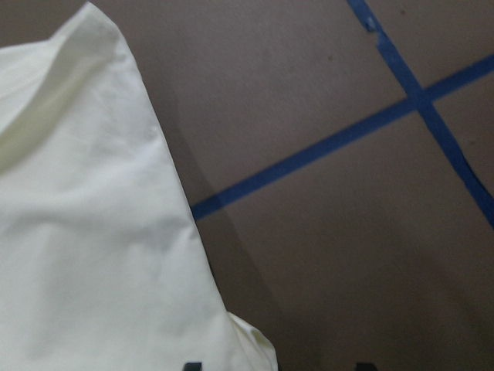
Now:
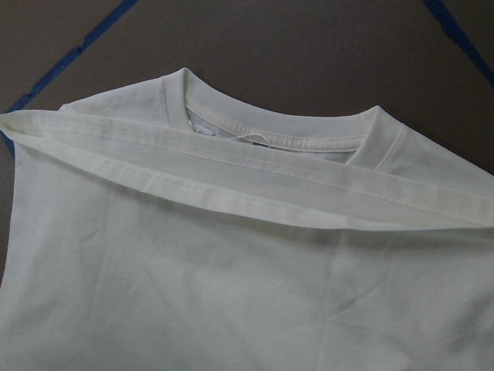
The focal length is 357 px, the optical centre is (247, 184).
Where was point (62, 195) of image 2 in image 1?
out of view
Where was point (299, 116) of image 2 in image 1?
out of view
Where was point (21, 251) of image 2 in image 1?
out of view
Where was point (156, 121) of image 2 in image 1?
out of view
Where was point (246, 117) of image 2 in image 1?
out of view
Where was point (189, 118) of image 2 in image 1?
out of view
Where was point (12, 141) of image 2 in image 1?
out of view
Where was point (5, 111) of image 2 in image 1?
out of view
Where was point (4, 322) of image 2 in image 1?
out of view
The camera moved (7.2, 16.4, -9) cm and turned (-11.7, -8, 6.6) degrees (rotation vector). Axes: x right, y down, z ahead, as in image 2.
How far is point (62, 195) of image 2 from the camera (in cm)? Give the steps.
In image 1: out of view, so can't triangulate
Depth by eye ≈ 35.5 cm
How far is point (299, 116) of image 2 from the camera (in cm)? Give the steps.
In image 1: out of view, so can't triangulate
Depth by eye ≈ 28.7 cm
